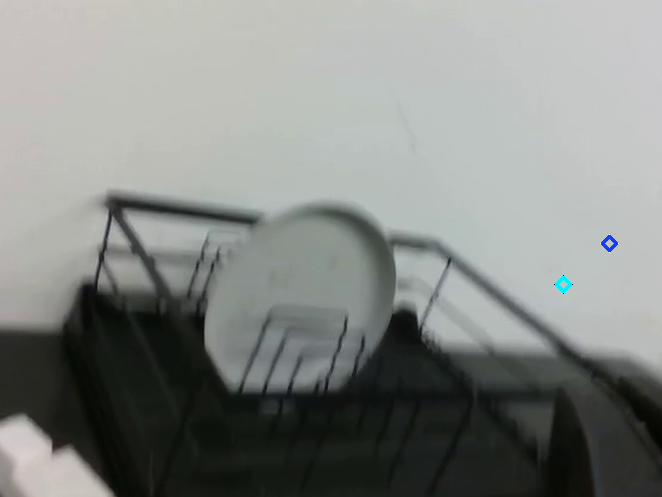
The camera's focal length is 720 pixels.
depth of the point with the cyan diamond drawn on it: 39.0 inches
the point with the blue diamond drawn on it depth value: 39.3 inches
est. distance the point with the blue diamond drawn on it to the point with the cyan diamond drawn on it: 3.4 inches
